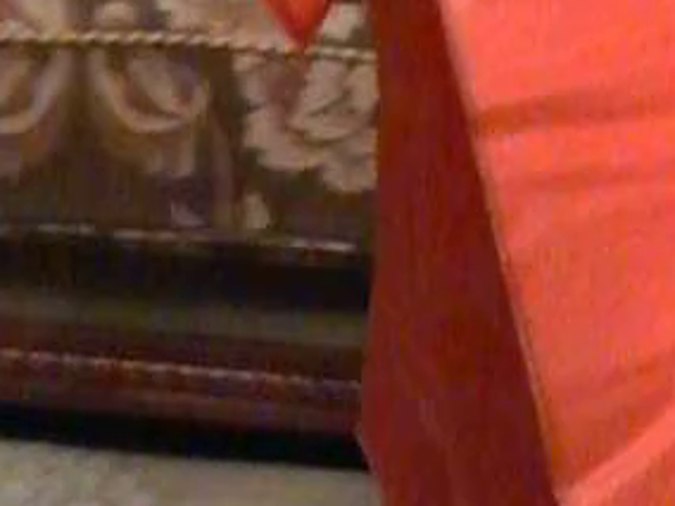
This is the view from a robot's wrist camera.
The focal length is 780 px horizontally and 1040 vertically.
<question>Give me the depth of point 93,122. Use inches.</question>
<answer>33.9 in</answer>
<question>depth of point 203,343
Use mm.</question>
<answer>1002 mm</answer>
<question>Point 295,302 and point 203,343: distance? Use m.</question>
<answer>0.128 m</answer>
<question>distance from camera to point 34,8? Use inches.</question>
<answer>34.4 in</answer>
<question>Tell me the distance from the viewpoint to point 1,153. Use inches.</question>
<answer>33.5 in</answer>
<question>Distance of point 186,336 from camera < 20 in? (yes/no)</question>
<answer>no</answer>
